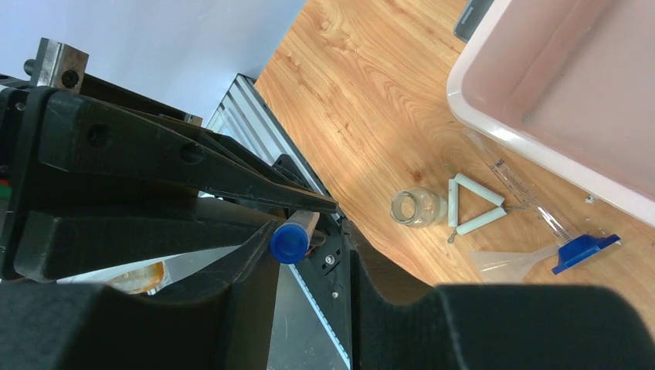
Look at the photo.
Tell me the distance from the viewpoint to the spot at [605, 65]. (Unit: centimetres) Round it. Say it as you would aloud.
Thirty centimetres.
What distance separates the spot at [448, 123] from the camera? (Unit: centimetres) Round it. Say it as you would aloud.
Thirty-nine centimetres.
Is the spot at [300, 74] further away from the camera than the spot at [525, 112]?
Yes.
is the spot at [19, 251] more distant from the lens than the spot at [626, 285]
No.
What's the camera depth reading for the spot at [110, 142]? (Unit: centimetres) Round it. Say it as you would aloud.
Ten centimetres.
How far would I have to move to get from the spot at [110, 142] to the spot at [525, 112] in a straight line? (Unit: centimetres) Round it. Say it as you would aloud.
Thirty-seven centimetres.
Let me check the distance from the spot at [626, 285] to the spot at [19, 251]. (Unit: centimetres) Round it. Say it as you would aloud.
Forty-one centimetres.
